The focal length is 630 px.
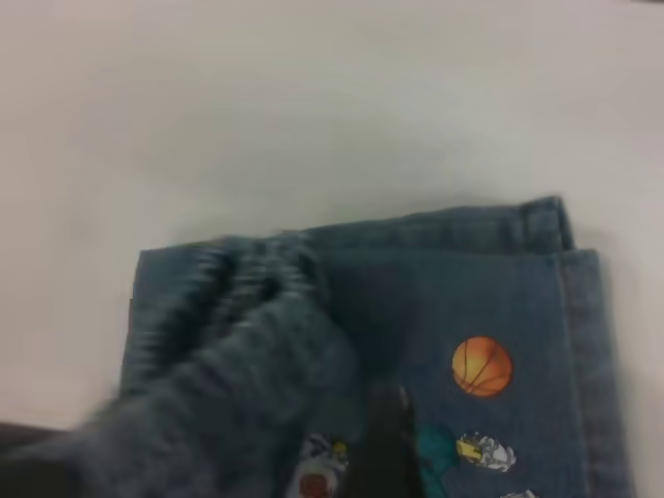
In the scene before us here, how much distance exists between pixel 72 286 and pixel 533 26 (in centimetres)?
35.9

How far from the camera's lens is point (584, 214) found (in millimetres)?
301

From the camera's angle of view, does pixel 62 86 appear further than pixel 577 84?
Yes

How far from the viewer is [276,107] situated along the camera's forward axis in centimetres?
40.8

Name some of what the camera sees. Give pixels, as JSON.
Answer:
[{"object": "pants", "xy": [488, 292]}]

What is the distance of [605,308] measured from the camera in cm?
29.1

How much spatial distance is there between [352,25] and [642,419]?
10.67 inches

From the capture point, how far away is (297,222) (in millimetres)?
382

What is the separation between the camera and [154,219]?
17.51 inches

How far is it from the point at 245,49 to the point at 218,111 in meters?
0.046

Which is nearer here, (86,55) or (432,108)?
(432,108)

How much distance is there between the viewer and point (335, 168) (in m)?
0.376

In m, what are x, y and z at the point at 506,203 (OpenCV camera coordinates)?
(0.091, -0.026, 0.321)

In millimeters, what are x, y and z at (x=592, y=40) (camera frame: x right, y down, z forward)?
(132, -106, 315)

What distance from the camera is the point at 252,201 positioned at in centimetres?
40.3

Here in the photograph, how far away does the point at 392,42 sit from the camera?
1.227 ft

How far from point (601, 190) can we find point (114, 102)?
0.357 m
